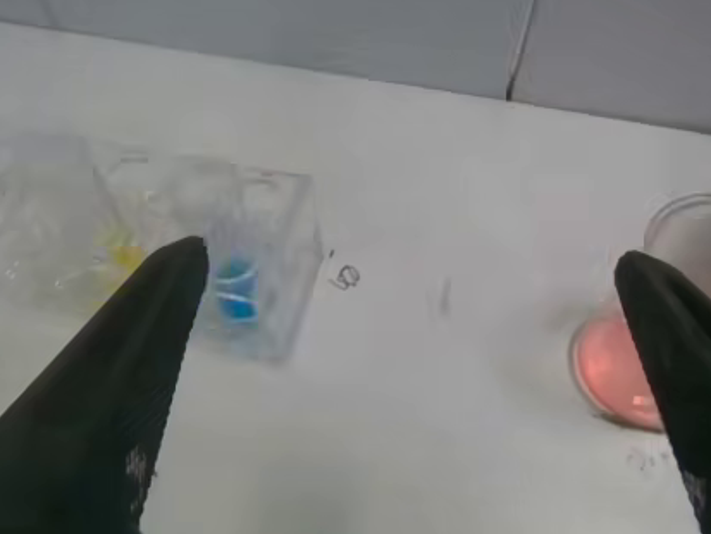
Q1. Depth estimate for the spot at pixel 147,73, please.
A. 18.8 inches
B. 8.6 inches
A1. A

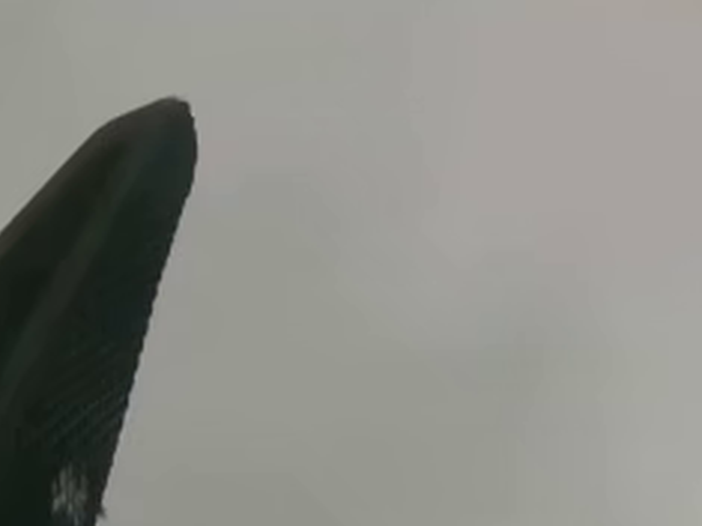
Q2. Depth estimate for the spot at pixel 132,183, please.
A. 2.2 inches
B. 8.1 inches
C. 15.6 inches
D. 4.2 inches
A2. D

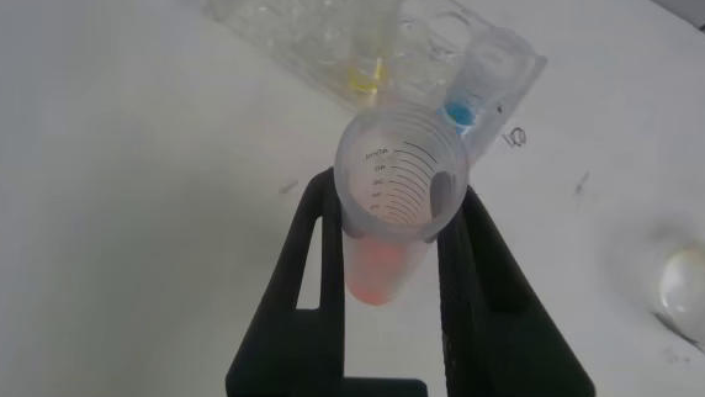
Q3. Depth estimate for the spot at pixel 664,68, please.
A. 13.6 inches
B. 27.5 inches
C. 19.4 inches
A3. A

